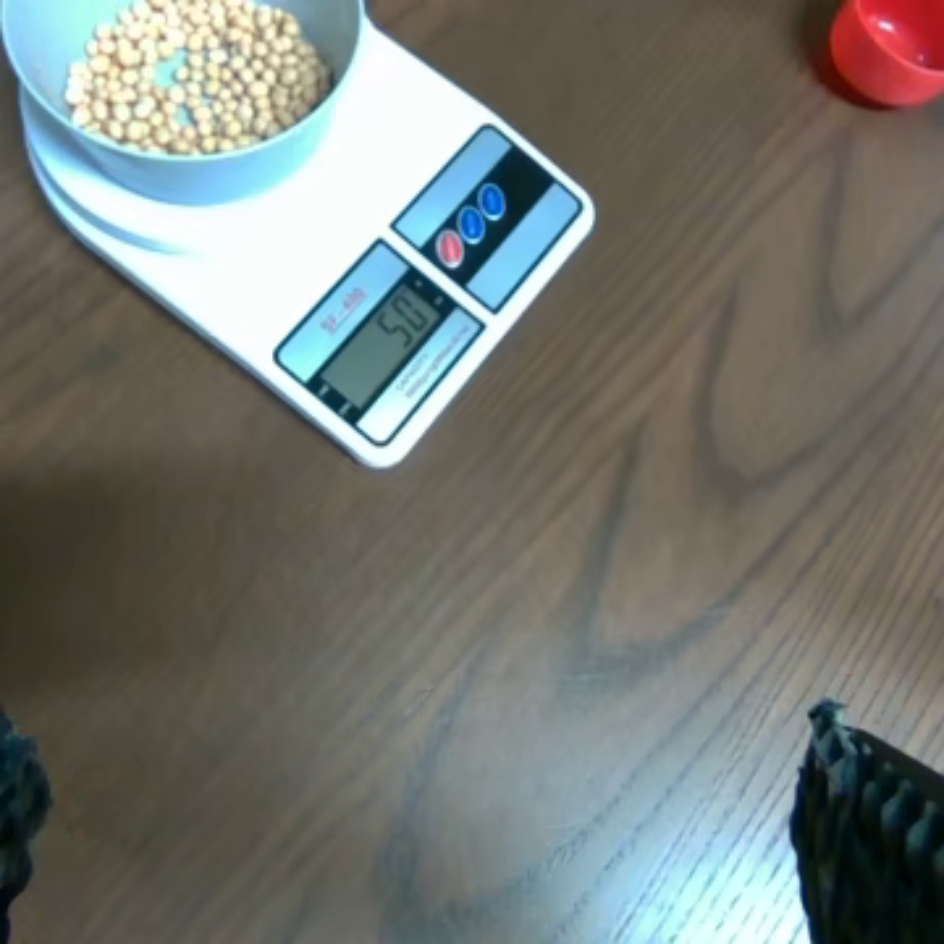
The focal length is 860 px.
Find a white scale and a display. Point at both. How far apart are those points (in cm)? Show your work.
White scale: pixel (305, 274), depth ≈ 33.1 cm
Display: pixel (394, 331), depth ≈ 33.4 cm
Gap in the image plane ≈ 4.1 cm
Depth gap = 33.4 - 33.1 = 0.3 cm
Straight-line distance = √(gap in the image plane² + depth gap²) = √(4.1² + 0.3²) = 4.1 cm
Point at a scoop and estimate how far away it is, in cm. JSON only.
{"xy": [905, 69], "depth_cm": 38.5}
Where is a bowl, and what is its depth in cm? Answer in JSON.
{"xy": [137, 171], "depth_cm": 29.0}
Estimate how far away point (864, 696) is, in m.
0.34
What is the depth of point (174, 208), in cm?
31.5
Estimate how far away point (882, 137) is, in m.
0.41
